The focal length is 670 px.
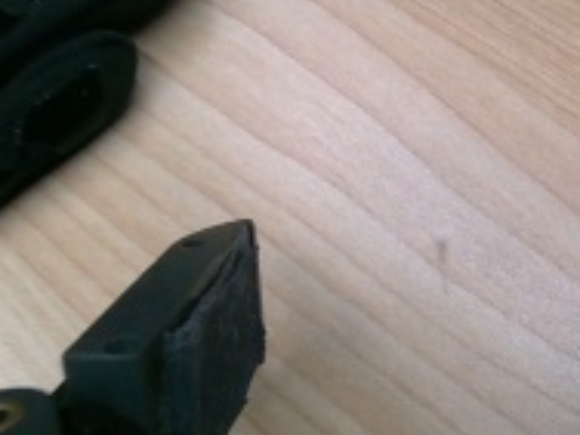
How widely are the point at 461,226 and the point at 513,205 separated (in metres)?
0.011

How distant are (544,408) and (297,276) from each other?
0.154 feet

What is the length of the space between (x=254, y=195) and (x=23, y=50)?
0.049m

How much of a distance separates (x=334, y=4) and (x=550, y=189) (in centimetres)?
6.3

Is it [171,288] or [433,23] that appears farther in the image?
[433,23]

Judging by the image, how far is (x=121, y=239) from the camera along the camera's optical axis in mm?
127

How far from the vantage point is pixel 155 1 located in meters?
0.145

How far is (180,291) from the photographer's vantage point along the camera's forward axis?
0.244 ft

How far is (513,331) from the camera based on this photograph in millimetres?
108

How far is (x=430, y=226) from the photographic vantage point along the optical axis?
119 mm

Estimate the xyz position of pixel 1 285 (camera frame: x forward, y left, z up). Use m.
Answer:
(0.126, 0.047, -0.011)

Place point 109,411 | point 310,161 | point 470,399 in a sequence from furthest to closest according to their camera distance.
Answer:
point 310,161
point 470,399
point 109,411

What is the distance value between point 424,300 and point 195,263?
4.7cm

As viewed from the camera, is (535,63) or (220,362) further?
(535,63)

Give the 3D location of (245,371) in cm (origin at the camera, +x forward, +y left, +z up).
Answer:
(8.7, 0.5, -1.9)

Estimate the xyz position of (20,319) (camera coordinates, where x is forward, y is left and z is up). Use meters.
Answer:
(0.122, 0.043, -0.017)

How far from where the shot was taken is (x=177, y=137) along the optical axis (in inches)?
5.34

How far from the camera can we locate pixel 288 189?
12.7 centimetres

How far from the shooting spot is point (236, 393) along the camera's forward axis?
83 millimetres

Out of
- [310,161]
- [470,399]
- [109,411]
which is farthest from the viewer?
[310,161]

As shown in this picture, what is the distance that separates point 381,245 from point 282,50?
4.9 cm

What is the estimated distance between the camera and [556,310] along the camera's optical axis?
109 mm
